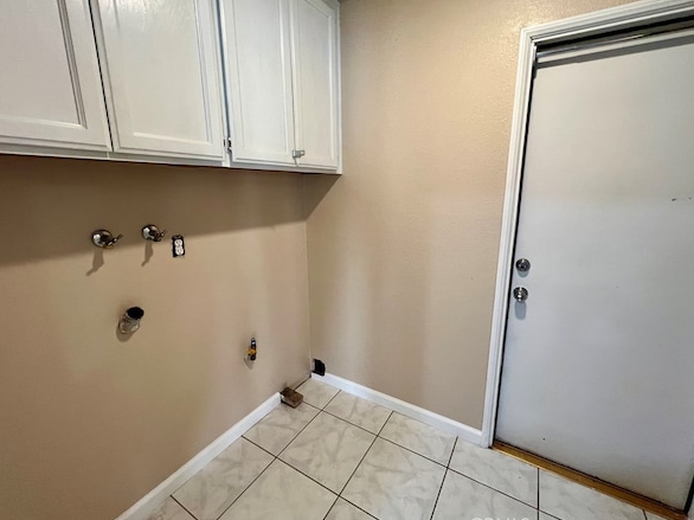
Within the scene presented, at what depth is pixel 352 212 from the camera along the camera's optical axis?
1.76 m

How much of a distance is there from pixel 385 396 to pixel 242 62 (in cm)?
192

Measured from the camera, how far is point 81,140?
780 mm

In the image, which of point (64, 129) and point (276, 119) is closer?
point (64, 129)

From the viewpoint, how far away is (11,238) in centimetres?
91

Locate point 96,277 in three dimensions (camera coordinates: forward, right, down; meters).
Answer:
(1.10, -0.89, 0.06)

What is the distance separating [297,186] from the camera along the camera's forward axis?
6.13 feet

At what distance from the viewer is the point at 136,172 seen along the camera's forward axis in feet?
3.78

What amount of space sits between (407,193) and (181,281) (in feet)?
3.79

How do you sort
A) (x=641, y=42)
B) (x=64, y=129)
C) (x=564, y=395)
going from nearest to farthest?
(x=64, y=129), (x=641, y=42), (x=564, y=395)

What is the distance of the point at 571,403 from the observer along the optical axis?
56.7 inches

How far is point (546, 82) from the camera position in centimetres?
122

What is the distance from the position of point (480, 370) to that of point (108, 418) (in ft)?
5.41

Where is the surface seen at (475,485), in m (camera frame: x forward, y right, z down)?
(1.44, 0.61, 1.06)

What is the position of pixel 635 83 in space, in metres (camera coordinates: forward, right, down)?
(1.08, 1.09, -0.67)

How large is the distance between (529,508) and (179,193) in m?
2.06

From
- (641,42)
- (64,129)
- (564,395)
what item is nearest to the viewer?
(64,129)

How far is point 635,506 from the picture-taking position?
1332 mm

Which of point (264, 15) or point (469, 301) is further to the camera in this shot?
point (469, 301)

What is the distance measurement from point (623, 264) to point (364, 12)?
1.68m

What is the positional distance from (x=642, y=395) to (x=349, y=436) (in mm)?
1403

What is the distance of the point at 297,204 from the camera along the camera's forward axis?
6.22 feet
